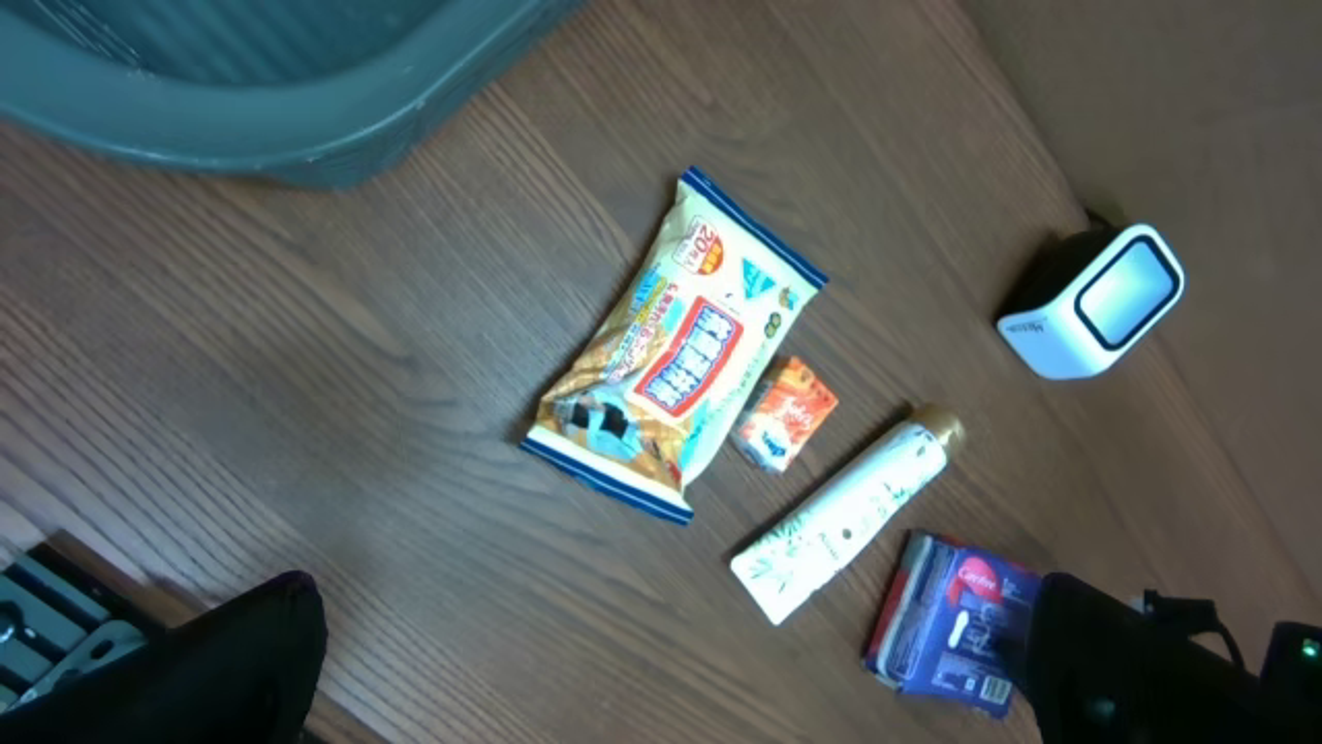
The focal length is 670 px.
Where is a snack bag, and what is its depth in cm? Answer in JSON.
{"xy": [641, 410], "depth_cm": 46.3}
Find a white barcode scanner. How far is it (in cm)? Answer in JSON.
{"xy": [1099, 288], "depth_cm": 54.9}
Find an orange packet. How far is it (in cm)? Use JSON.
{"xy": [792, 406], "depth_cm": 49.7}
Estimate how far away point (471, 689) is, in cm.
44.5
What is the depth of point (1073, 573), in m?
0.656
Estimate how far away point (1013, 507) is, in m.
0.623
